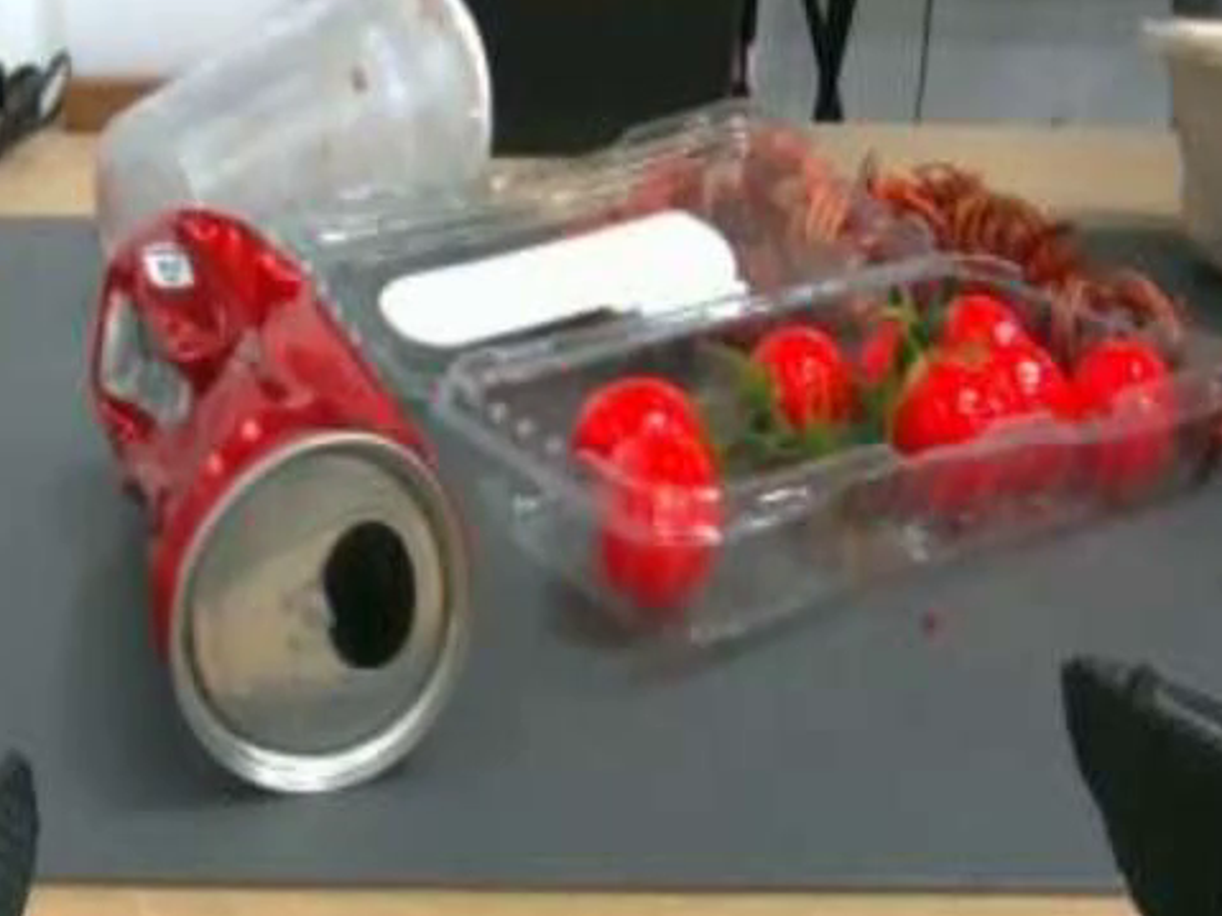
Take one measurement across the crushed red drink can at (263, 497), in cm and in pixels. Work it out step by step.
True size ≈ 4.7 cm
Edges: (151, 528), (427, 454)
Size in the image = sqrt((427 - 151)^2 + (528 - 454)^2) = 286 px
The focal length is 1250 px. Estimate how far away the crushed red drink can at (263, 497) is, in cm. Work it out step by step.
Distance = focal length * true size / size in the image = 1250 * 4.7 / 286 = 20.5 cm
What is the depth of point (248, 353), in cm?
23.1
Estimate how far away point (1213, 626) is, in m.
0.276
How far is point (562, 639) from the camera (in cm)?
27.1
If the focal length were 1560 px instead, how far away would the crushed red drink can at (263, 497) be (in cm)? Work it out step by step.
Distance = focal length * true size / size in the image = 1560 * 4.7 / 286 = 25.6 cm
